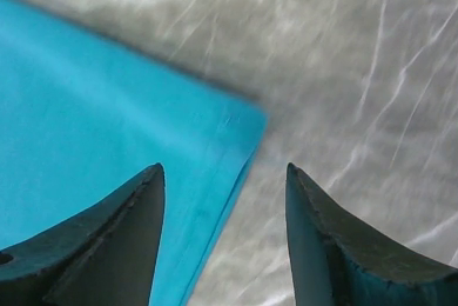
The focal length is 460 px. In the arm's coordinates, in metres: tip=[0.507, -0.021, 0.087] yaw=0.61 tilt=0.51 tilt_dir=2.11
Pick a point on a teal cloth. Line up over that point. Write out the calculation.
Teal cloth: pixel (1, 117)
Spot straight below the gripper: (223, 105)
Gap right in the picture ≈ -0.103 m
Gap up in the picture ≈ -0.005 m
Picture right, in the arm's axes = (cos(yaw), sin(yaw)) = (cos(0.61), sin(0.61)) = (0.820, 0.573)
Picture up, in the arm's axes = (-sin(yaw), cos(yaw)) = (-0.573, 0.820)
Move = gap right · picture right + gap up · picture up = -0.103 · (0.820, 0.573) + (-0.005) · (-0.573, 0.820) = (-0.082, -0.063) m
New position = tip + move = (0.507, -0.021) + (-0.082, -0.063) = (0.425, -0.084) m
Length of the move = √((-0.082)² + (-0.063)²) = 0.103 m
Lined up already (within 0.02 m)? 0.103 ≥ 0.02, so no
